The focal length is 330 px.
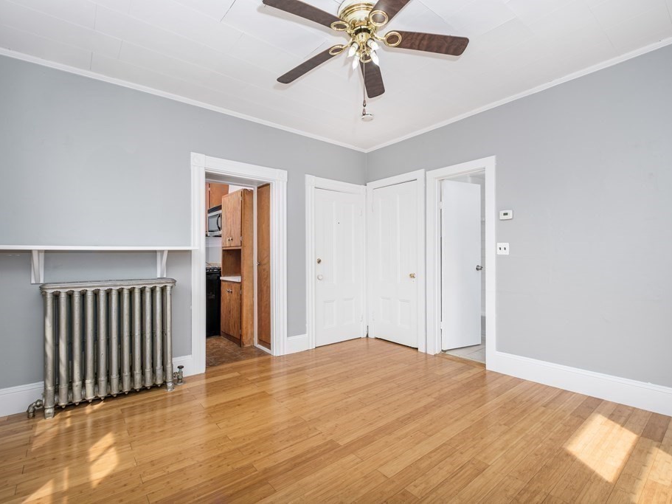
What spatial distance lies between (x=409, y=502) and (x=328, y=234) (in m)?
3.24

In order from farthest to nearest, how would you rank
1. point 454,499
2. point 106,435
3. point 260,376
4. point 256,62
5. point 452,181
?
1. point 452,181
2. point 260,376
3. point 256,62
4. point 106,435
5. point 454,499

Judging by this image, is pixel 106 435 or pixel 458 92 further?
pixel 458 92

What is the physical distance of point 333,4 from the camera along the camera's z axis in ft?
6.69

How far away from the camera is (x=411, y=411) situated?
8.33 ft

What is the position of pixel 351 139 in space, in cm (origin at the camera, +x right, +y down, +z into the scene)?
(22, -151, 448)

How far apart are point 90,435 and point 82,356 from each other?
2.38 feet

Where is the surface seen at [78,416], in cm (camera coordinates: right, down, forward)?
(-189, 121, 257)

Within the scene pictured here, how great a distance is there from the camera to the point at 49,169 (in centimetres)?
277

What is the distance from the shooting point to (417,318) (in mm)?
4137

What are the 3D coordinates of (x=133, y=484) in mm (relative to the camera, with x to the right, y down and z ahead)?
(-1054, 1214, 1803)

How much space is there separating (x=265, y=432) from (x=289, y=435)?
0.57ft

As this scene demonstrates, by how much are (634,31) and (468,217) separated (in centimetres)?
230

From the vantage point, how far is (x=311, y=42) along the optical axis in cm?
244

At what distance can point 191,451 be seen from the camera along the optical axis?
6.85 ft

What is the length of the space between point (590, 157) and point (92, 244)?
4.25m

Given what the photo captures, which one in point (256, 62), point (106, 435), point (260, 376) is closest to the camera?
point (106, 435)

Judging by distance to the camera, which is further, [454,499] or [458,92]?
[458,92]

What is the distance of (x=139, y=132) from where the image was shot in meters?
3.15

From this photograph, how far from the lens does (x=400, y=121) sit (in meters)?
3.86

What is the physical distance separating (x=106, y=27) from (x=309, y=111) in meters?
1.79

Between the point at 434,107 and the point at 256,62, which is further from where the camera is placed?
the point at 434,107

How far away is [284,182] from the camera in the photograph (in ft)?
13.3
